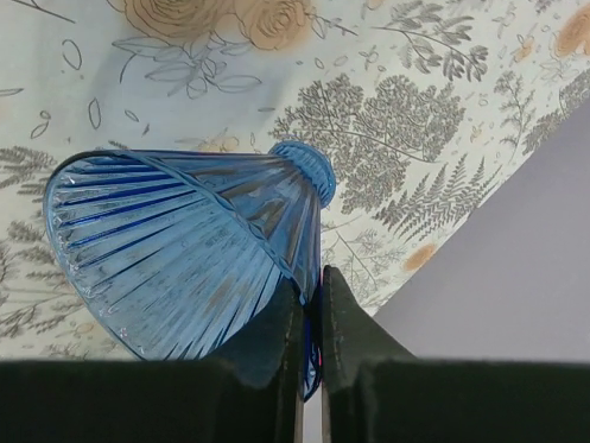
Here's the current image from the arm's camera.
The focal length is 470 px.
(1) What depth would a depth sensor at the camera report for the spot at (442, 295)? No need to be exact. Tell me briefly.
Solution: Around 50 cm.
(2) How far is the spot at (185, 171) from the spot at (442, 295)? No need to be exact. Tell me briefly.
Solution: ~43 cm
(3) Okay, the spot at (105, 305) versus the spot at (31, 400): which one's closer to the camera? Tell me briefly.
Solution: The spot at (31, 400), by the look of it.
